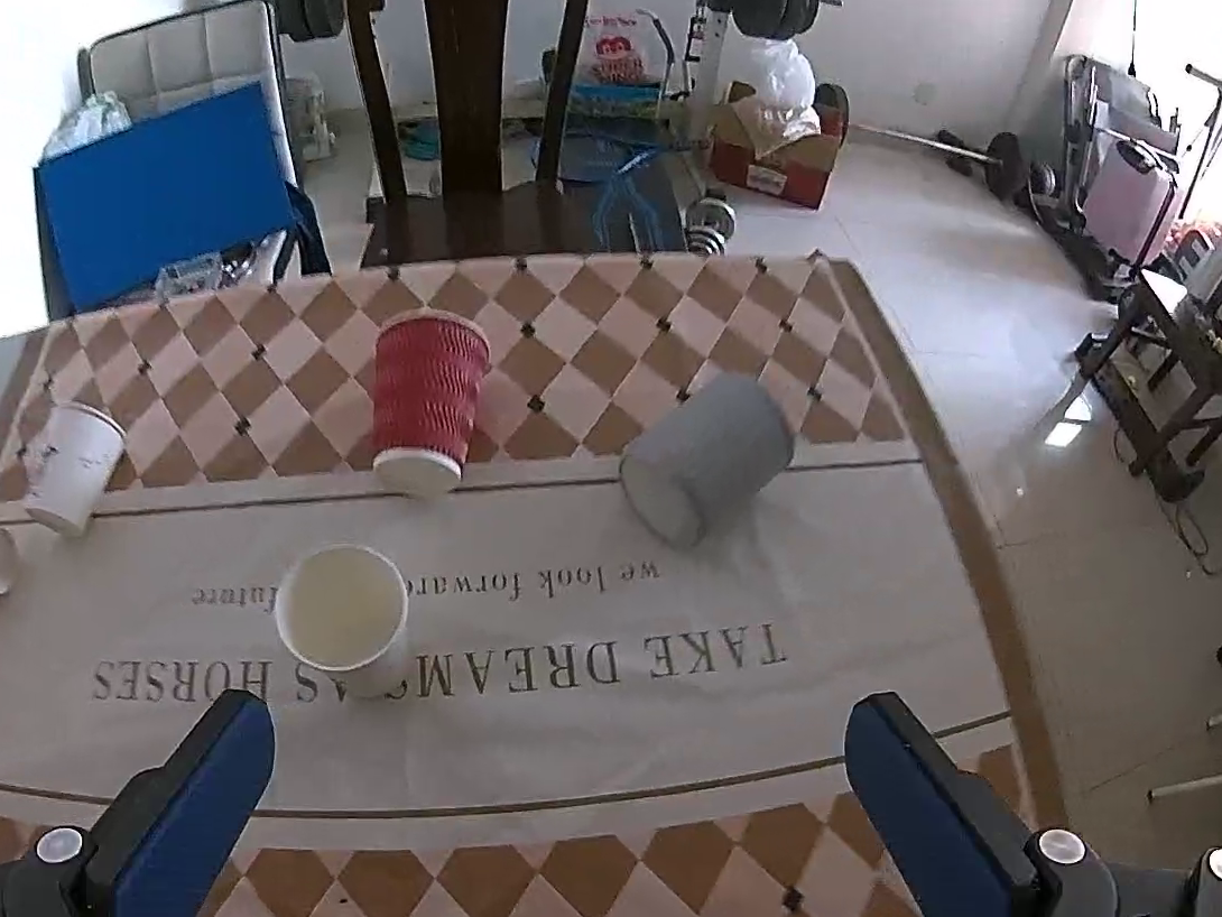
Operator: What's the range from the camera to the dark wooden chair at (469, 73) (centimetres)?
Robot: That's 104.7 centimetres.
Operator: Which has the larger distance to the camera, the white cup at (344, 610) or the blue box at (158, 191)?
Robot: Farther: the blue box
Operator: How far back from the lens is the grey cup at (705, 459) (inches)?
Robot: 16.8 inches from the camera.
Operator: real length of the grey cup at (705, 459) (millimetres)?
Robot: 125 millimetres, roughly.
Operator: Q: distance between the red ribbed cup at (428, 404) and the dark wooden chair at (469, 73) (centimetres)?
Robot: Roughly 90.9 centimetres in a straight line.
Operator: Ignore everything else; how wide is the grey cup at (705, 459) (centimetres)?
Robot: About 8.0 centimetres.
